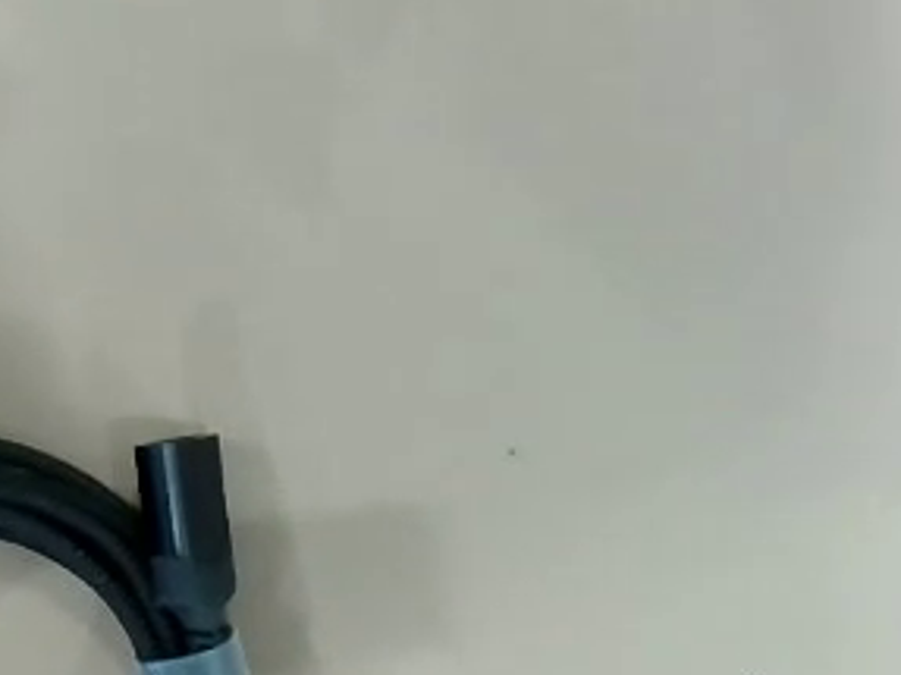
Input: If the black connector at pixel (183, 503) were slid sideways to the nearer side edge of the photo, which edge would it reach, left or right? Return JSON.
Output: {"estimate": "left"}
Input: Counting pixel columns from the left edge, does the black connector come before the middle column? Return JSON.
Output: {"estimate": "yes"}
